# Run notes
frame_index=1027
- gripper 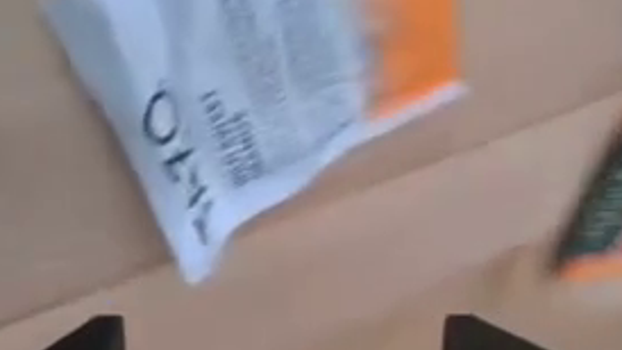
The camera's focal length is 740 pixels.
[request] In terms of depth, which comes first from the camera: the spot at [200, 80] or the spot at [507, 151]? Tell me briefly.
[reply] Looks like the spot at [200, 80].
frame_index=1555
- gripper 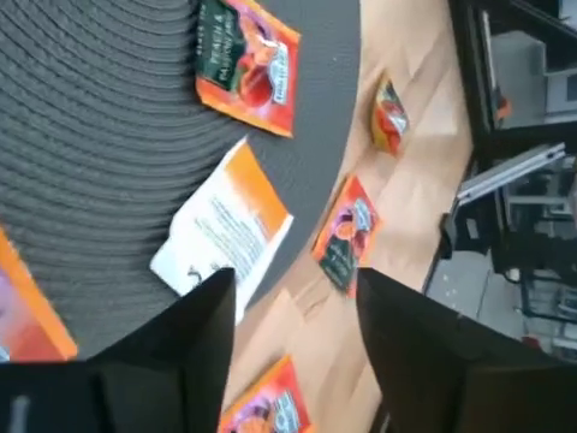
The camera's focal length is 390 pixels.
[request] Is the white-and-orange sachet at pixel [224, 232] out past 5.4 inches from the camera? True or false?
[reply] true
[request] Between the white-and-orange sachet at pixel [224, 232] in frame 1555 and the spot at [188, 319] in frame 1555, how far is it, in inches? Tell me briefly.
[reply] Straight line: 4.5 inches.
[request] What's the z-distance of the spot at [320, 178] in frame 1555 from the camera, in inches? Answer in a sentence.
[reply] That's 10.5 inches.
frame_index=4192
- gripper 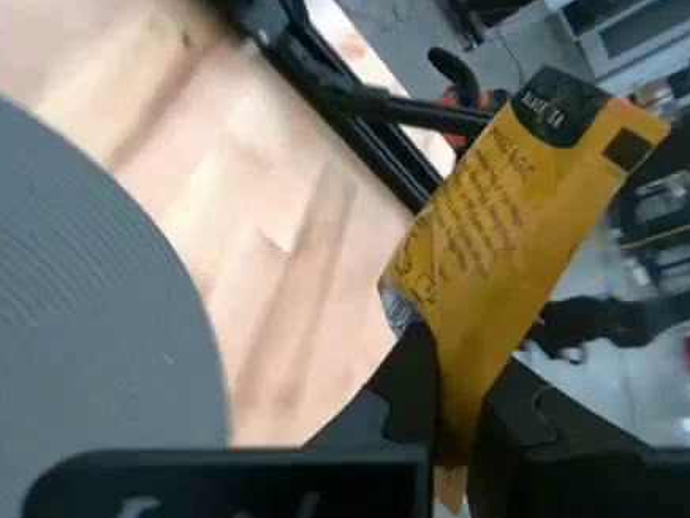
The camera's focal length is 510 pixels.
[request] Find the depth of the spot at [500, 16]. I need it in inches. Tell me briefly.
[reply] Roughly 139.4 inches.
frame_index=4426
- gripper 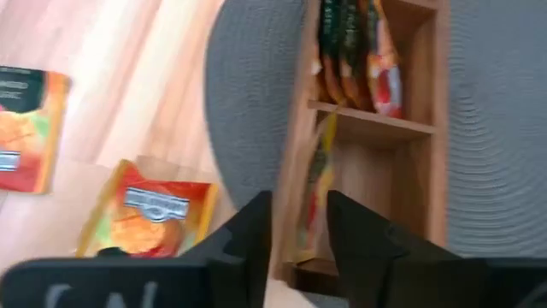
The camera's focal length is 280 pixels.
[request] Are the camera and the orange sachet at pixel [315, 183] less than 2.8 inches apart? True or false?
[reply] false
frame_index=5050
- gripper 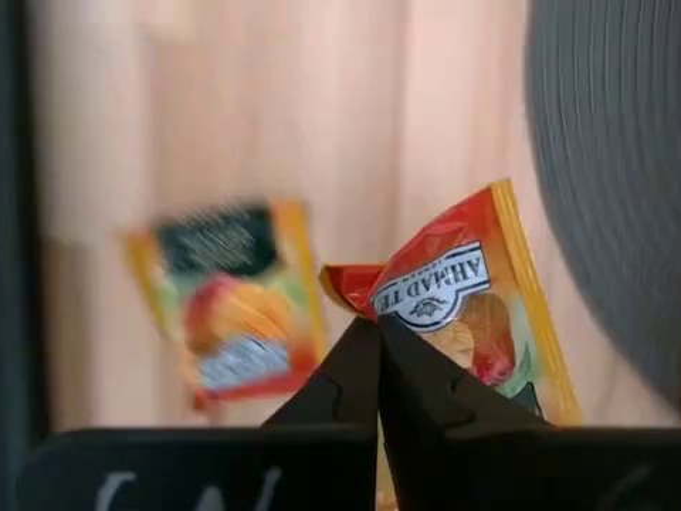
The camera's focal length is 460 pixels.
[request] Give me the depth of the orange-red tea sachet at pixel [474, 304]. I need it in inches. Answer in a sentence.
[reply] It's 4.3 inches away.
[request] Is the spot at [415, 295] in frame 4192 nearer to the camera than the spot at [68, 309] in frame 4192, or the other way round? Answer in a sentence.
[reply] The nearer one is the spot at [415, 295] in frame 4192.
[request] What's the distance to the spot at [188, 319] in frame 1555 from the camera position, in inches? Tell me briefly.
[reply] Maybe 2.9 inches.
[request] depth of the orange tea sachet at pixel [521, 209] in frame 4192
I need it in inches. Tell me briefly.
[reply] About 3.3 inches from the camera.
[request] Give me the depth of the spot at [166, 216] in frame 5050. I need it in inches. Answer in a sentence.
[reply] I'd estimate 6.7 inches.
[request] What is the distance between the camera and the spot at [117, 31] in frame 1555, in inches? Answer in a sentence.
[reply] The spot at [117, 31] in frame 1555 sits about 5.8 inches away.
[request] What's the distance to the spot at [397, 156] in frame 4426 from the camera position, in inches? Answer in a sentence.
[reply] The camera is 6.7 inches from the spot at [397, 156] in frame 4426.
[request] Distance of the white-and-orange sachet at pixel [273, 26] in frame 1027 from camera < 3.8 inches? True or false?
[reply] false
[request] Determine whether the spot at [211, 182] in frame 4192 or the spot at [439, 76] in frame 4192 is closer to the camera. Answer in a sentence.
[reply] The spot at [211, 182] in frame 4192 is closer.
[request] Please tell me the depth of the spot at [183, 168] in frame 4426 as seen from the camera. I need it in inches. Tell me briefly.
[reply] Around 6.8 inches.
